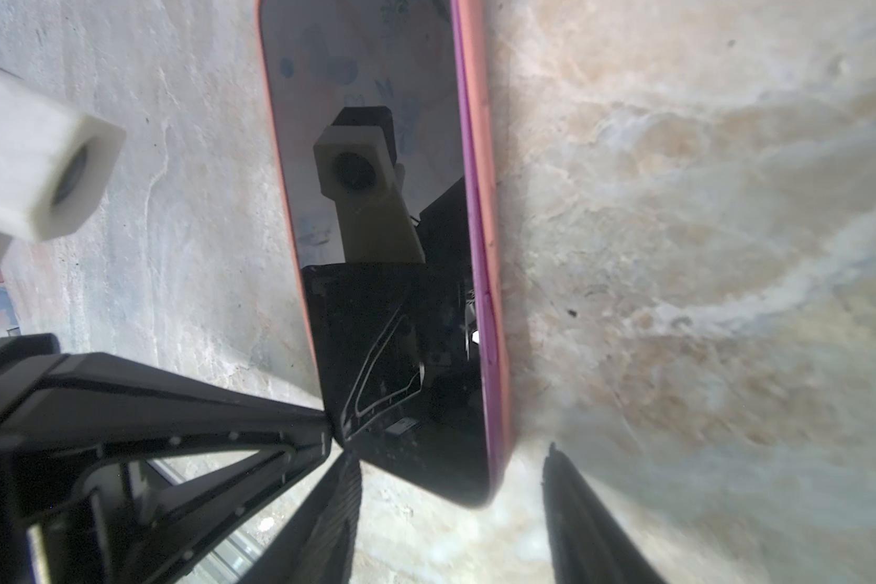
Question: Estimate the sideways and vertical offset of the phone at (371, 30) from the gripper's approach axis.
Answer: 0.8 in left and 3.9 in up

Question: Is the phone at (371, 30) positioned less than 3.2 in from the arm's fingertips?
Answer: no

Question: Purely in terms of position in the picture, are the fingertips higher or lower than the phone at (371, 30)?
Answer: lower

